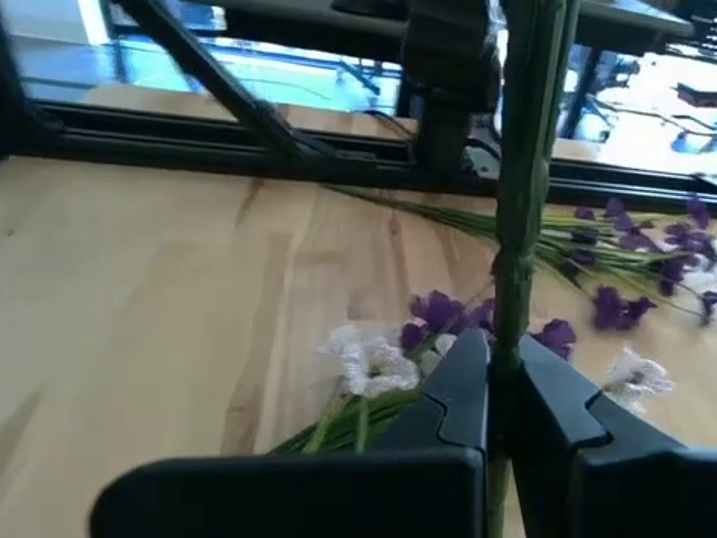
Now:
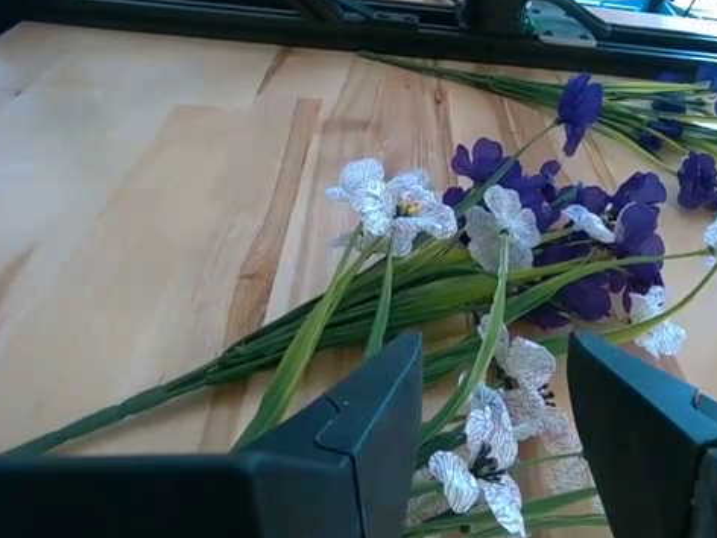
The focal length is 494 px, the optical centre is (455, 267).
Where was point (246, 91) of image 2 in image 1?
[225, 226]
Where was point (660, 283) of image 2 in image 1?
hidden
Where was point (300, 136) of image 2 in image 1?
[274, 270]
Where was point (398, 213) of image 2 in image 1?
[373, 373]
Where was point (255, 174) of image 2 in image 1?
[237, 309]
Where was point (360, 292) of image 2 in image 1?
[341, 426]
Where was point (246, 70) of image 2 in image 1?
[223, 203]
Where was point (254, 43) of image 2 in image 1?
[229, 175]
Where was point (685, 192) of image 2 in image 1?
[599, 316]
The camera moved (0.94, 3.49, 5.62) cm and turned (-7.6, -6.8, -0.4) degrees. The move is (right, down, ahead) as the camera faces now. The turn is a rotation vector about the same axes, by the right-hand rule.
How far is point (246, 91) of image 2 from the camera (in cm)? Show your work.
In image 1: (225, 226)
Lens distortion: small
Without the rotation = (225, 226) rotated by (7.6, 6.8, 0.4) degrees = (290, 161)
Disparity in y = 161 − 91 = 70 px
Pixels from centre = 161 − 267 = -106 px
Depth = (focal length × move down − pixels from centre × move ahead) ÷ disparity = (494 × 3.49 − (-106) × 5.62) ÷ 70 = (1724.06 − (-595.72)) ÷ 70 = 2319.78 ÷ 70 = 33.1 cm
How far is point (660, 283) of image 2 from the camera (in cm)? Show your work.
In image 1: hidden, so can't triangulate
Depth ≈ 19.2 cm
